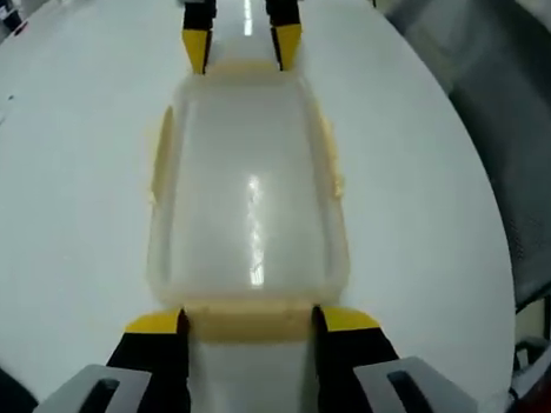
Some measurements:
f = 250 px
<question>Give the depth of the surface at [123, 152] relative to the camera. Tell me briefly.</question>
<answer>It's roughly 0.159 m from the lens.</answer>
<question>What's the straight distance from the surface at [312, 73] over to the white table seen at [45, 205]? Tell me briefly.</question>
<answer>That's roughly 0.260 m.</answer>
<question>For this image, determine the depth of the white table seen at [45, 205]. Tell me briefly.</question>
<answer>Its depth is about 0.137 m.</answer>
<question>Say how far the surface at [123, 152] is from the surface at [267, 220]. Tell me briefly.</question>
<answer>Just about 0.120 m.</answer>
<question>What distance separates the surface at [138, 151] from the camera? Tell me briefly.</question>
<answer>The depth is 0.160 m.</answer>
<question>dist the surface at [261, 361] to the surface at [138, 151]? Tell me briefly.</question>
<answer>0.163 m</answer>
